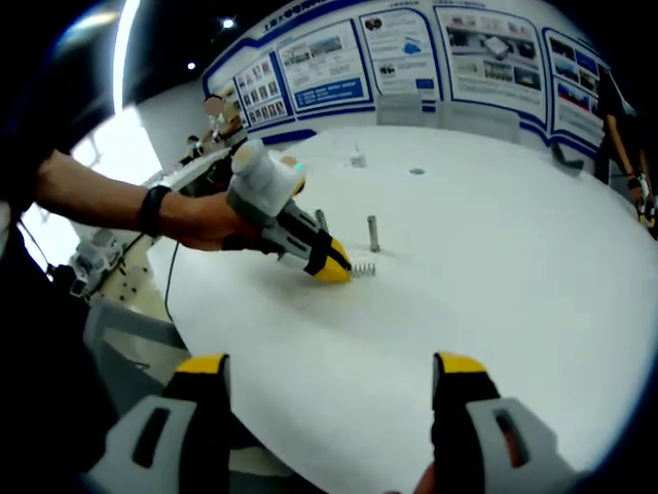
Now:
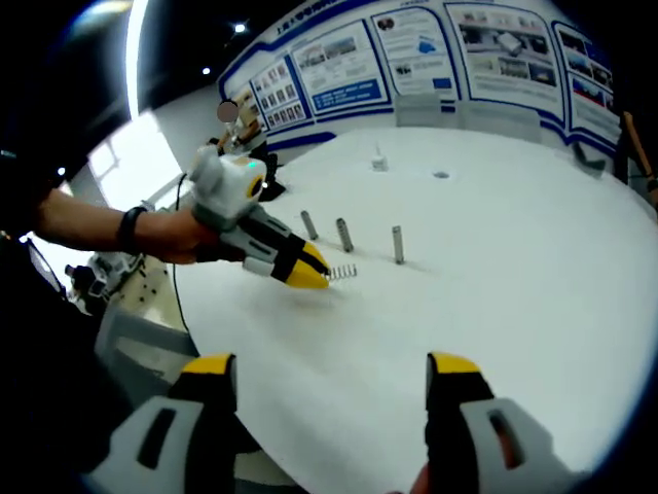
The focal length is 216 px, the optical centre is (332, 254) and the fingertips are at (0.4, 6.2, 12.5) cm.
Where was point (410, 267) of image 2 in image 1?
[387, 255]
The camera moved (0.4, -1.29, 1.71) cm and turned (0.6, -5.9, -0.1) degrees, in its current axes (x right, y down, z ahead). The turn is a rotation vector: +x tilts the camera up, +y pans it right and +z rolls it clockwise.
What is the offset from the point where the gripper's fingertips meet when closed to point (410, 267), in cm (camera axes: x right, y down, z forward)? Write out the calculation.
In image 1: (387, 255)
Lens distortion: small
With the camera's turn undone = (387, 255) rotated by (-0.6, 5.9, 0.1) degrees = (411, 257)
Disparity in y = 257 − 267 = -10 px
Pixels from centre = 257 − 254 = 3 px
Depth = (focal length × move down − pixels from centre × move ahead) / disparity = (216 × (-1.29) − 3 × 1.71) / (-10) = (-278.64 − 5.13) / (-10) = -283.77 / (-10) = 28.4 cm
Right of the camera ≈ 10.8 cm
Down from the camera ≈ 1.7 cm
From the fingertips = (right, down, depth) − fingertips = (10.8, 1.7, 28.4) − (0.4, 6.2, 12.5) = (10.4, -4.5, 15.9) cm
If I closed now, would that point be between the fingertips? no
